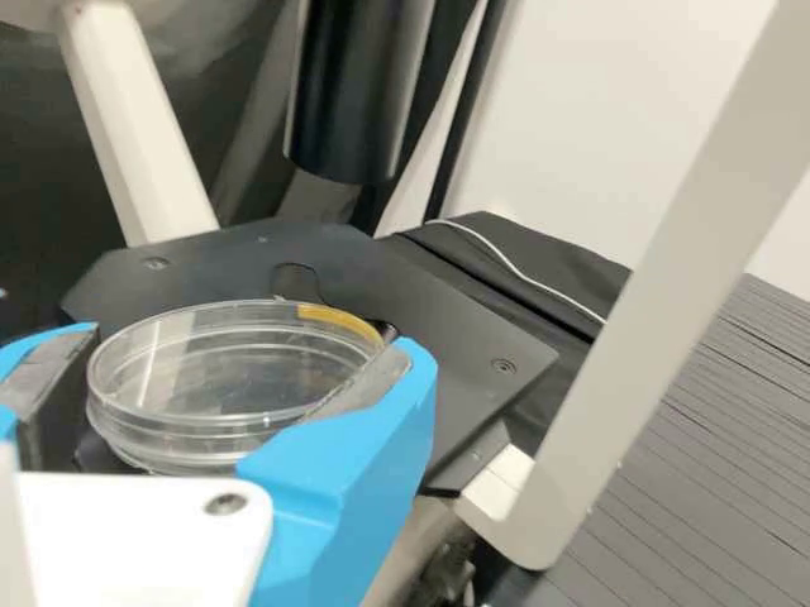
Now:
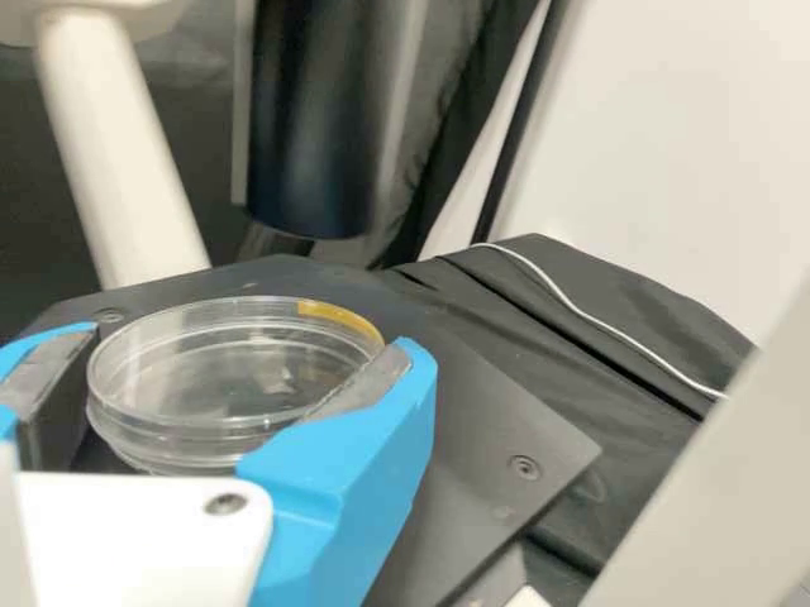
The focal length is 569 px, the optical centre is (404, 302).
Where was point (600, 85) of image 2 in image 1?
[536, 71]
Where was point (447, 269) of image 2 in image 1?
[408, 245]
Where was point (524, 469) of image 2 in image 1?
[503, 368]
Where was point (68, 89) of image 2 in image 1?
[99, 73]
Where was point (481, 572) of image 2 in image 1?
[478, 433]
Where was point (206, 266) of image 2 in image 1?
[217, 227]
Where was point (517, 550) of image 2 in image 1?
[500, 422]
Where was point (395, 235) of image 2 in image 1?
[349, 217]
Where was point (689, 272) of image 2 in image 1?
[619, 240]
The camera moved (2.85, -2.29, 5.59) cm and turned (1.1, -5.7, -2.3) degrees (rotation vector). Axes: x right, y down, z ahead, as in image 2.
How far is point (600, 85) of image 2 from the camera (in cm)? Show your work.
Match in image 1: (536, 71)
Lens distortion: small
Corrected for the turn = (536, 71) rotated by (-1.1, 5.7, 2.3) degrees = (605, 84)
Shift in x = 605 - 600 = 5 px, too small to triangulate
Depth by eye: about 82.0 cm
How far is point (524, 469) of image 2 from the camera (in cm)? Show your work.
Match in image 1: (503, 368)
Lens distortion: small
Corrected for the turn = (503, 368) rotated by (-1.1, 5.7, 2.3) degrees = (560, 386)
Shift in y = 386 - 469 = -83 px
Pixels from centre = 386 - 302 = 84 px
Depth = (focal length * move down - pixels from centre * move ahead) / shift = (569 * (-2.29) - 84 * 5.59) / (-83) = (-1303.01 - 469.56) / (-83) = -1772.57 / (-83) = 21.4 cm
